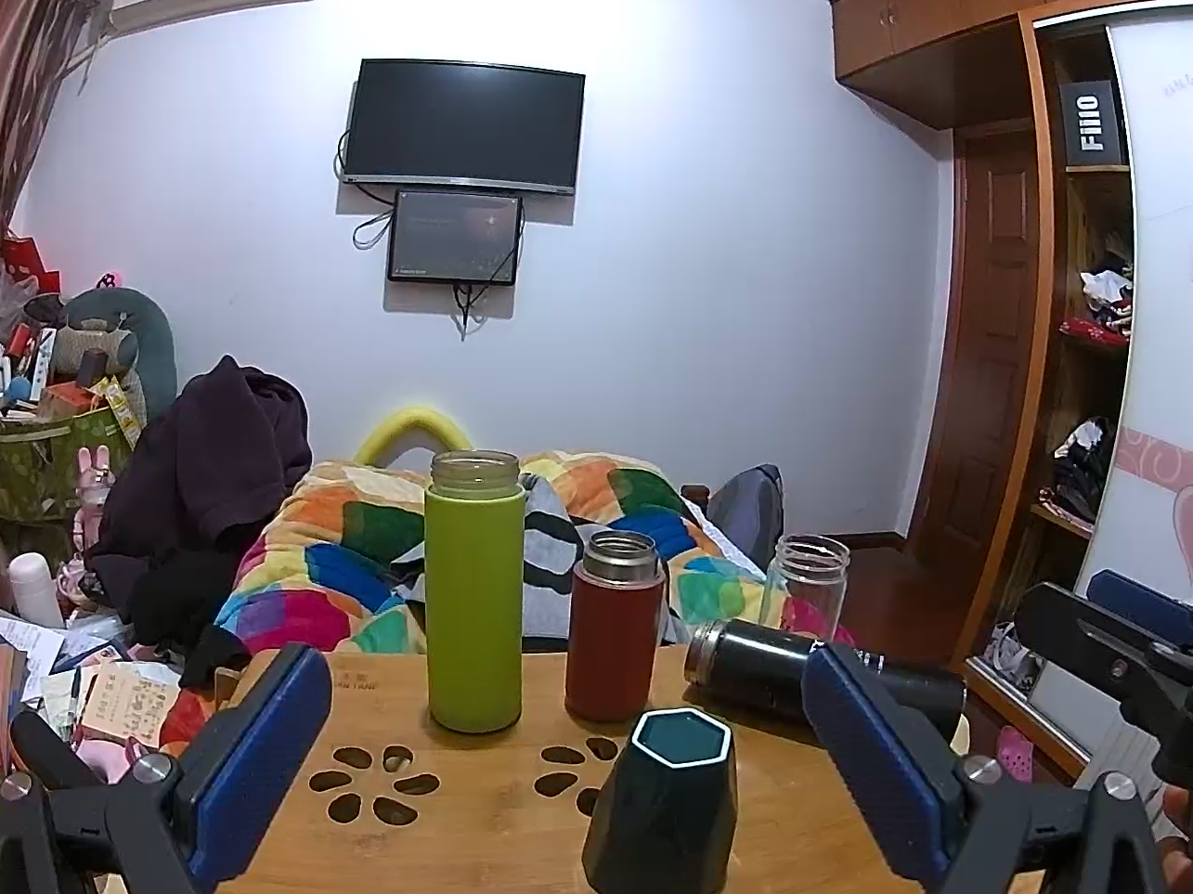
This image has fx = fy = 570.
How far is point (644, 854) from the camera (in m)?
0.214
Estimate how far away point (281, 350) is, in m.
1.674
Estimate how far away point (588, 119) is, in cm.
165.3
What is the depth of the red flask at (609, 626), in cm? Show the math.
Physical size ≈ 6.0 cm
Endpoints: (570, 623), (659, 631)
Size in pixels = sqrt((659 - 570)^2 + (631 - 623)^2) = 89 px
Depth = focal length * physical size / size in pixels = 570 * 6.0 / 89 = 38.4 cm
